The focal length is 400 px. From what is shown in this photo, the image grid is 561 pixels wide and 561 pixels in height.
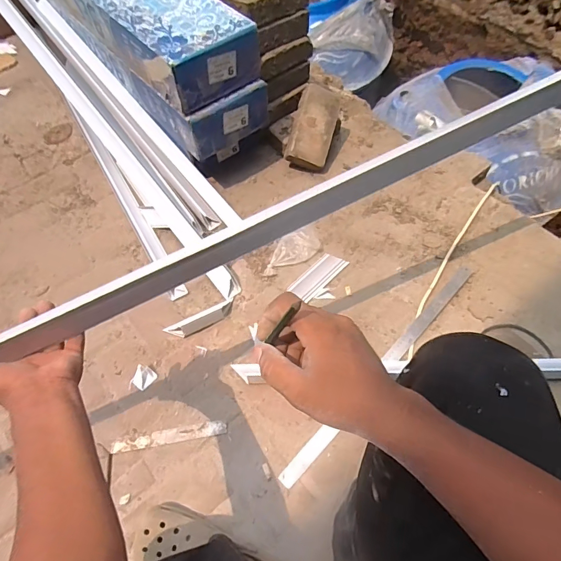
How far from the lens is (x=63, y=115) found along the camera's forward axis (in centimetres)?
143.1

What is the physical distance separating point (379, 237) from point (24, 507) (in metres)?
0.89

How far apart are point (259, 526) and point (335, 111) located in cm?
102.8

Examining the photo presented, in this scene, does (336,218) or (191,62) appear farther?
(336,218)

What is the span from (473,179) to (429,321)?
0.52m

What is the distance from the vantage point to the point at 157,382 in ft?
2.75

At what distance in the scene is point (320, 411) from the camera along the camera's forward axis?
320 millimetres

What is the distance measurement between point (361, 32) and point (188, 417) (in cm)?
251.3

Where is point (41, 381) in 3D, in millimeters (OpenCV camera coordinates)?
(-252, 107, 422)

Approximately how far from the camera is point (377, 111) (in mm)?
2005

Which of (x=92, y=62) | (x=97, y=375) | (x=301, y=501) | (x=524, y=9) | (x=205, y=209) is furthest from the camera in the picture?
(x=524, y=9)

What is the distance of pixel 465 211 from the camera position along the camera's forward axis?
1.06 metres

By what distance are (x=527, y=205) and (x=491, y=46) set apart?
1179mm

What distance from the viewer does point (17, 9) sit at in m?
1.34

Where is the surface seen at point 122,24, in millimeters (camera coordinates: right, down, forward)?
(-385, -626, 979)

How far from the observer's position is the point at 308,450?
2.458ft

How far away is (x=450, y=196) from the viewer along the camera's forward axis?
1095 mm

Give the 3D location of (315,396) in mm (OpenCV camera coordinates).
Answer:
(28, 93, 322)

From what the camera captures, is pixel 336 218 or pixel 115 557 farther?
pixel 336 218

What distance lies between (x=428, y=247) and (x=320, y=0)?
6.969 feet

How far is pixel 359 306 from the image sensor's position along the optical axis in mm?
918

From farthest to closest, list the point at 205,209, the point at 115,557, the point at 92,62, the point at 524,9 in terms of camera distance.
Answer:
1. the point at 524,9
2. the point at 92,62
3. the point at 205,209
4. the point at 115,557

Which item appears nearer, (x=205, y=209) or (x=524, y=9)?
(x=205, y=209)
